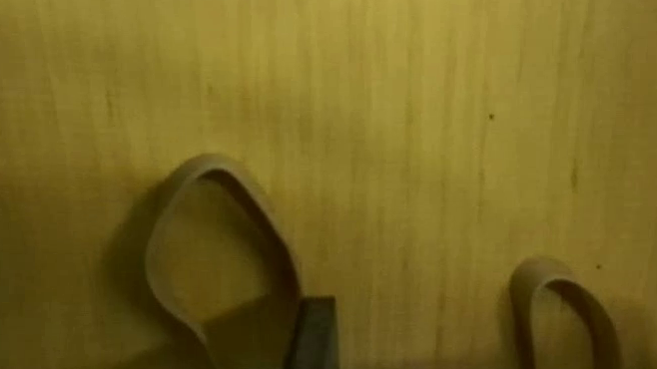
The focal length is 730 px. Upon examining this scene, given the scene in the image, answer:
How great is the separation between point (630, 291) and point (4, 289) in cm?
15.1

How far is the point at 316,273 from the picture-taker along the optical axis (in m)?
0.17

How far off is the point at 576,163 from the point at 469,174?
28mm

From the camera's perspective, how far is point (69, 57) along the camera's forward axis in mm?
153

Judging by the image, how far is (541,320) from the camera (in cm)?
18.6

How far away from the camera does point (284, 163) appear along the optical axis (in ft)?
0.54

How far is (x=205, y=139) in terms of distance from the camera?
0.531 feet

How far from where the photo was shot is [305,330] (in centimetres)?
14.4

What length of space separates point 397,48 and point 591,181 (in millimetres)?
60

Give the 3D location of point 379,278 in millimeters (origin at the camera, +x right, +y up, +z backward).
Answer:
(13, -23, -176)

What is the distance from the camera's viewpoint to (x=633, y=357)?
0.19m

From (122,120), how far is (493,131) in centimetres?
8.2

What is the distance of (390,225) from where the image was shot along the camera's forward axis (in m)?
0.17

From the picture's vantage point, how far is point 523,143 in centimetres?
17.2

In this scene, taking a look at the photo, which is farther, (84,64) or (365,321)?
(365,321)

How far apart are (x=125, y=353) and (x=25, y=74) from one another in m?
0.06

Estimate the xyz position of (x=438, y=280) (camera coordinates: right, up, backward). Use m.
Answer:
(0.027, -0.024, -0.179)

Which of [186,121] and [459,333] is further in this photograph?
[459,333]

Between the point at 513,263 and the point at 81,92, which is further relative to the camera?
the point at 513,263

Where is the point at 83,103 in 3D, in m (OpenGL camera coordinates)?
(-0.049, 0.016, -0.156)
